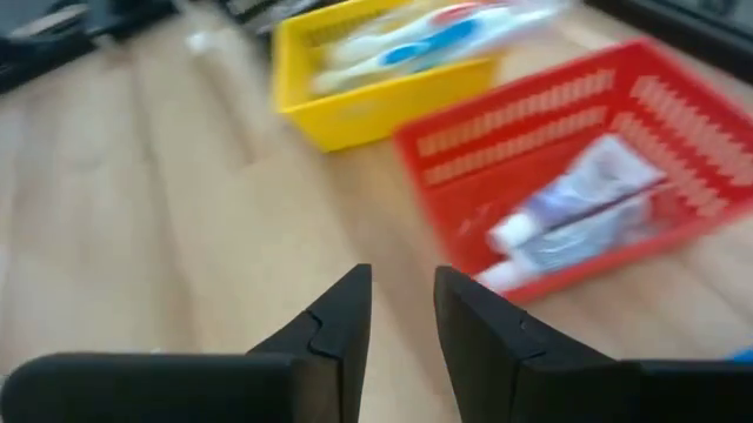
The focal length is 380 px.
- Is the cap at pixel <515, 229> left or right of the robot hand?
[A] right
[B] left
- A
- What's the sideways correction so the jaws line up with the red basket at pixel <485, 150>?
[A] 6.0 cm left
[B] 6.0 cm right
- B
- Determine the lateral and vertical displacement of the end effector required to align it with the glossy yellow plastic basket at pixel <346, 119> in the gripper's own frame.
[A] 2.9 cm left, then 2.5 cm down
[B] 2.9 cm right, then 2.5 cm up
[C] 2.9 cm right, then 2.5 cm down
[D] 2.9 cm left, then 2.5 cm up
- D
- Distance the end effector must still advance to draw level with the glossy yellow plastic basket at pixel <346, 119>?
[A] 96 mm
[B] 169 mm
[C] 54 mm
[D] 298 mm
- B
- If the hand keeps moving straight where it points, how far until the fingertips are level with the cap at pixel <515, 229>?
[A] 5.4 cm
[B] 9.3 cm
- B
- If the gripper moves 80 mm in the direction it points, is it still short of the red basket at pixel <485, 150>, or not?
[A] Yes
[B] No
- A
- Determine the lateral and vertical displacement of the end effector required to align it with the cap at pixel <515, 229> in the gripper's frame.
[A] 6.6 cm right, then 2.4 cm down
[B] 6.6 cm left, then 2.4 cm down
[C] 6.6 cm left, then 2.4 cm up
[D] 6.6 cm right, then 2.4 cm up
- A
